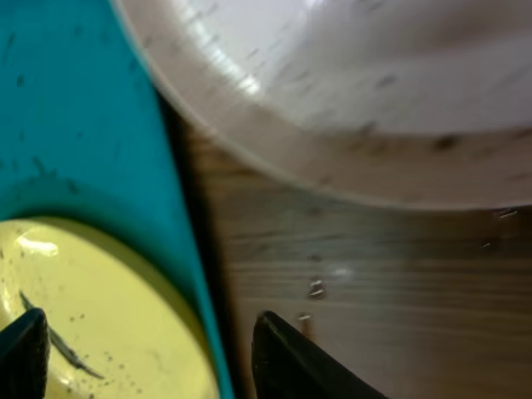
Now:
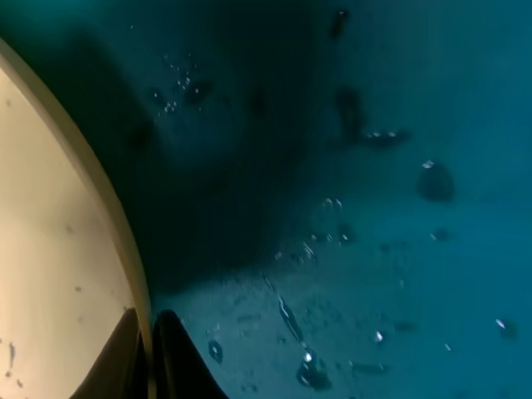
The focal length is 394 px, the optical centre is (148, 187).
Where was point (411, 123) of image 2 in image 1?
[53, 168]
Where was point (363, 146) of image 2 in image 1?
[46, 177]
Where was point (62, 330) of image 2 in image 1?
out of view
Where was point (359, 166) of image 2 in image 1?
[49, 184]
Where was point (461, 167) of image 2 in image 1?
[72, 181]
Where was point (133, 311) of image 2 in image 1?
on the gripper
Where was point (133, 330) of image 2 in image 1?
on the gripper
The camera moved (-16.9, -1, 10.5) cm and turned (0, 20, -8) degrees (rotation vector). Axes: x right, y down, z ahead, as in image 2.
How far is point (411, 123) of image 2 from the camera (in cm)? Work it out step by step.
Same point in image 1: (53, 168)
Lens distortion: small
Corrected for the turn = (53, 168) rotated by (0, -20, 8) degrees = (-108, 139)
Parallax in x = -108 - 411 = -519 px
Pixels from centre = -108 - 148 = -256 px
Depth = (focal length * move right - pixels from centre * move ahead) / parallax = (394 * (-16.9) - (-256) * 10.5) / (-519) = (-6658.6 - (-2688)) / (-519) = -3970.6 / (-519) = 7.7 cm
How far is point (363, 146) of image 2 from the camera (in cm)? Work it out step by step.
Same point in image 1: (46, 177)
Lens distortion: small
Corrected for the turn = (46, 177) rotated by (0, -20, 8) degrees = (-119, 148)
Parallax in x = -119 - 363 = -482 px
Pixels from centre = -119 - 148 = -267 px
Depth = (focal length * move right - pixels from centre * move ahead) / parallax = (394 * (-16.9) - (-267) * 10.5) / (-482) = (-6658.6 - (-2803.5)) / (-482) = -3855.1 / (-482) = 8.0 cm
